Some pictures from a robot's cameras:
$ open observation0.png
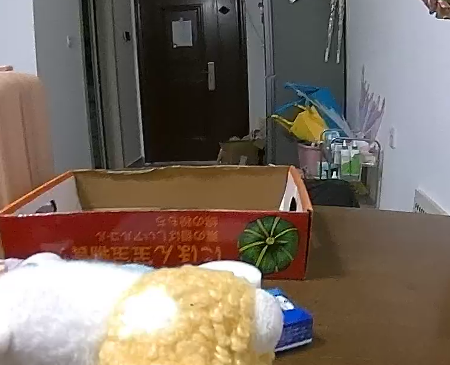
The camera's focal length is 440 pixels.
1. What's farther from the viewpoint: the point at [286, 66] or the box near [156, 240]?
the point at [286, 66]
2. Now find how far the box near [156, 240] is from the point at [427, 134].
1.30 m
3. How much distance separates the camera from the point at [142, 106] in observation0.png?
5.02 m
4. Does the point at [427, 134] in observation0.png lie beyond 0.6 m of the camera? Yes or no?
yes
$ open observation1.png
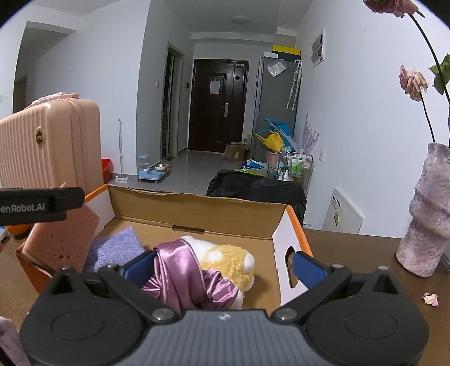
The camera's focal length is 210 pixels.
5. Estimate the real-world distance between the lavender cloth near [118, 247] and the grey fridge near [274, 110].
2.76 m
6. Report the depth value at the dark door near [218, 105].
4.23 m
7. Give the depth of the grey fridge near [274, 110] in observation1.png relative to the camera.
2.54 m
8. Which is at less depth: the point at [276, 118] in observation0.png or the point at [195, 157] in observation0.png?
the point at [276, 118] in observation0.png
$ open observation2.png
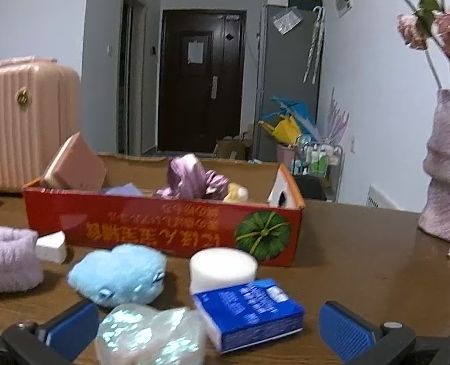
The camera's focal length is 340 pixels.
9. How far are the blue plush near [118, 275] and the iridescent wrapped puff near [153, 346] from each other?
0.11 m
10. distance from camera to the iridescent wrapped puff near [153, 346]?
0.17 m
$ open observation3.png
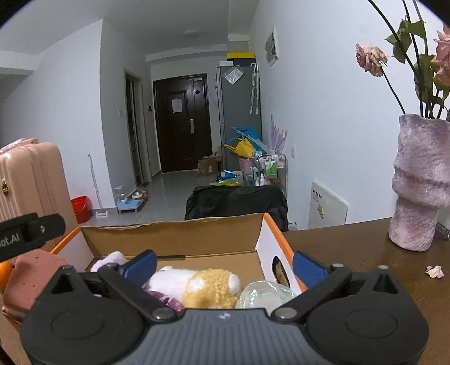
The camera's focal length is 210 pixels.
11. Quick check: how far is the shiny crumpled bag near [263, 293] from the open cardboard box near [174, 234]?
0.19 m
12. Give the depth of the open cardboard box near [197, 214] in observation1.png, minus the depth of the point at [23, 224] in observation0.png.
-0.08 m
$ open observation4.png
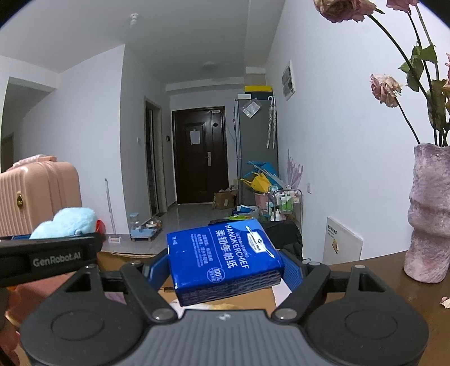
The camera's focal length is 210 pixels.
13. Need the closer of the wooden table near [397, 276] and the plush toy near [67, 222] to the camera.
the plush toy
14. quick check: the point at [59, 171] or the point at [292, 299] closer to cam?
the point at [292, 299]
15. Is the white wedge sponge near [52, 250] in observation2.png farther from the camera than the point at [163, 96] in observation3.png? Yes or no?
no
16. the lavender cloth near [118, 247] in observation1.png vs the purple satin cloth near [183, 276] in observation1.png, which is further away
the lavender cloth
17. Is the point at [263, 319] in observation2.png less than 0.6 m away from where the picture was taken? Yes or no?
yes
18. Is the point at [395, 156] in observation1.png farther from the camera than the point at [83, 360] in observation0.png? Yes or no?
yes
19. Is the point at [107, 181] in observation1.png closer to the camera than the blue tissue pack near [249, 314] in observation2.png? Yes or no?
no
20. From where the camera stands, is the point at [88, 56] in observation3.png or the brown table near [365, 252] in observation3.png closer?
the brown table near [365, 252] in observation3.png
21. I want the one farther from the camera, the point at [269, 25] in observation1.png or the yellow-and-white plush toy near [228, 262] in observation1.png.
the point at [269, 25] in observation1.png
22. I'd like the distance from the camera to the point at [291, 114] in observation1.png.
2.54 m
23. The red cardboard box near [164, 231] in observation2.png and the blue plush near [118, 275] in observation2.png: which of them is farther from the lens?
the red cardboard box
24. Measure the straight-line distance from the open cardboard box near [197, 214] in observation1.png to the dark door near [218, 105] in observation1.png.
4.43 m
